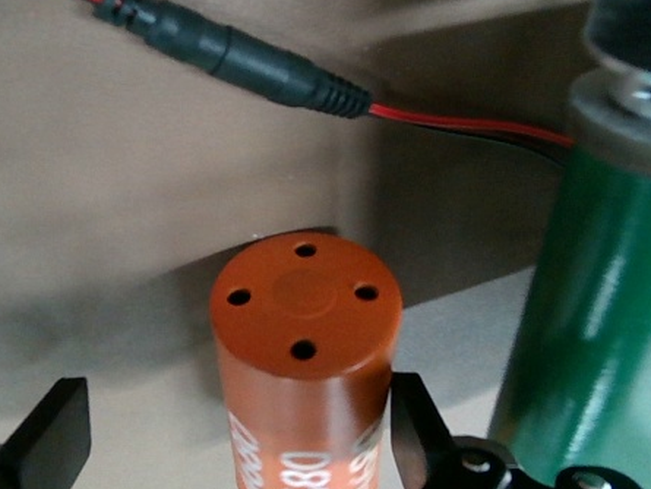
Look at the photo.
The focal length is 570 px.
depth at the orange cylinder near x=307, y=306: 13 cm.
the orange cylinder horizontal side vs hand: Right.
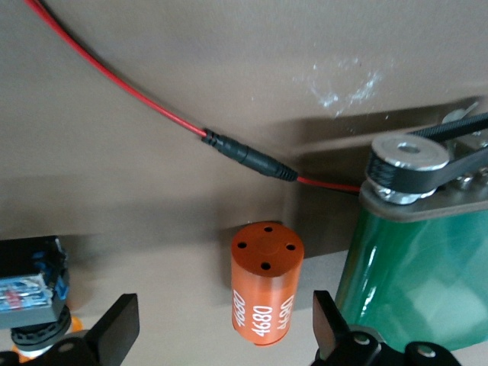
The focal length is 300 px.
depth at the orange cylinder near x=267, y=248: 18 cm.
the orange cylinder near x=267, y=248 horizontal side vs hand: Right.
